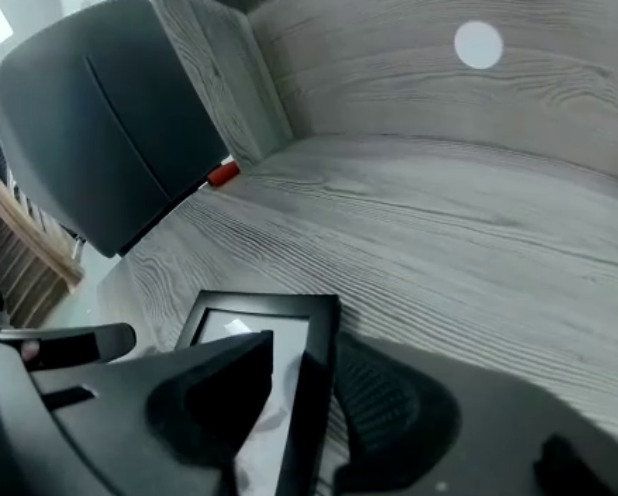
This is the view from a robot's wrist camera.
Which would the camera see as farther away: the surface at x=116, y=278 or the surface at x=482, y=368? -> the surface at x=116, y=278
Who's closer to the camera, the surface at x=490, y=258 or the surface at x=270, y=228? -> The closer one is the surface at x=490, y=258.
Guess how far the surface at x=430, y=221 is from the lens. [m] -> Somewhere near 0.155 meters.
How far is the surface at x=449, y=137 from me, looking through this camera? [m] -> About 0.215 meters.
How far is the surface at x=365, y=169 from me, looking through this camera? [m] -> Somewhere near 0.226 meters.
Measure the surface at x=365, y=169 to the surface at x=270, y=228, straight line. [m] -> Close to 0.124 meters.
